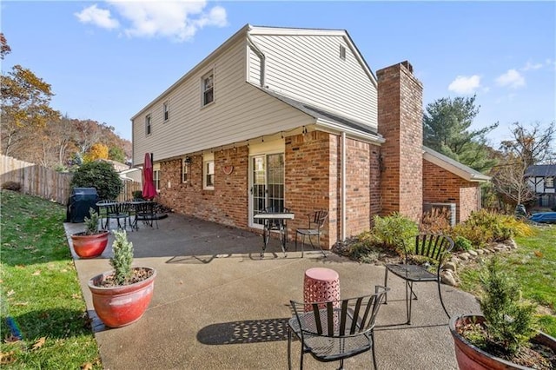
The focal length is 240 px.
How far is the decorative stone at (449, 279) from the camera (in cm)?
396.6
